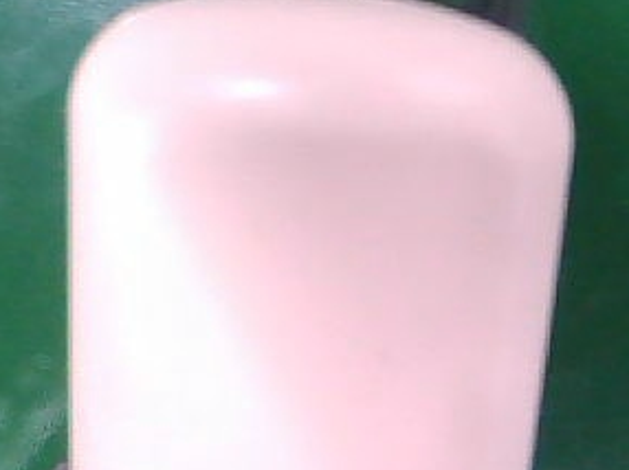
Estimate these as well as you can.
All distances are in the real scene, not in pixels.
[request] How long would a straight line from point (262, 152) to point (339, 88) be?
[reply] 0.8 cm.
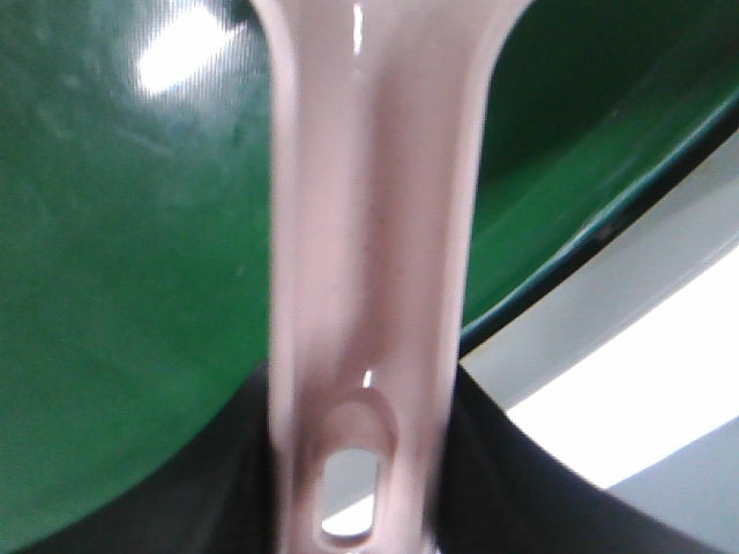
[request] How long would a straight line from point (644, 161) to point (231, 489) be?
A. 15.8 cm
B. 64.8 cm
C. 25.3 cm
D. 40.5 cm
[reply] A. 15.8 cm
